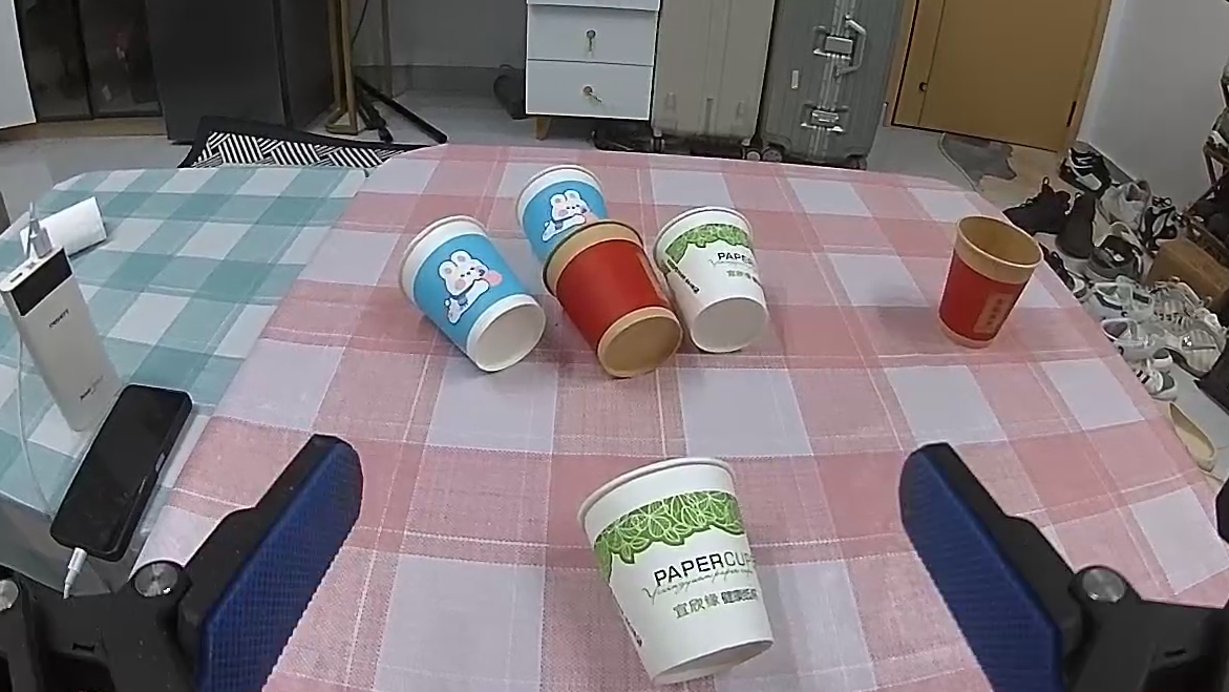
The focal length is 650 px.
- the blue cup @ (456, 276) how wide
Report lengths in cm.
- roughly 6.1 cm
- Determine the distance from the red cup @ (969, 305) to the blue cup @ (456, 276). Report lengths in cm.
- roughly 37.7 cm
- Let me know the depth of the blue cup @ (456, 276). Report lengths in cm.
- roughly 40.1 cm
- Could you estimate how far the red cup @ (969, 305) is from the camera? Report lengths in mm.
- roughly 450 mm
